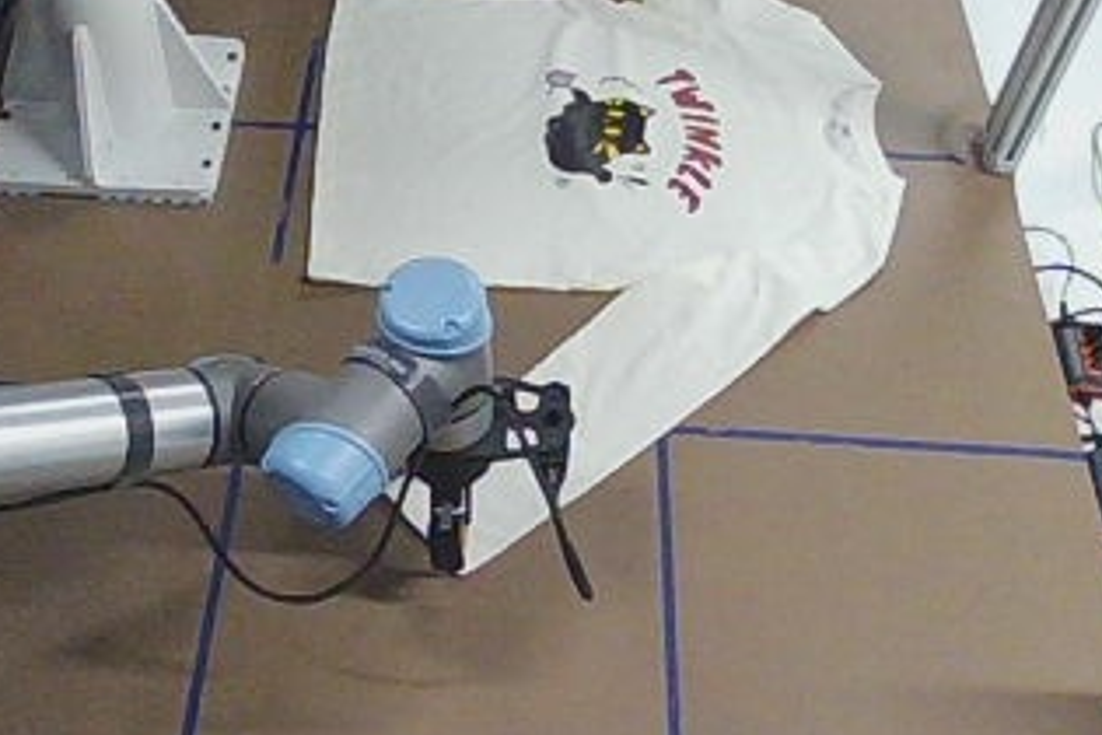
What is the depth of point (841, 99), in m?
1.50
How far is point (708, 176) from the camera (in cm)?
143.1
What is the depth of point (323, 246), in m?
1.37
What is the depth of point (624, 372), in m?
1.27
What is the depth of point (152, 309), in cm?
131.3
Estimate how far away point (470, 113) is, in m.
1.49
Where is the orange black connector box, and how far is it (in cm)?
(1086, 348), 138.2 cm
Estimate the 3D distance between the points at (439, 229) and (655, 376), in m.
0.29
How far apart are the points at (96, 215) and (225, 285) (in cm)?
18.0
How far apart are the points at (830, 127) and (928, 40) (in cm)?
22.5
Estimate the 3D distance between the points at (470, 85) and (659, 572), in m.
0.68
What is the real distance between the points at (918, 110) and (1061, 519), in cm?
55.8
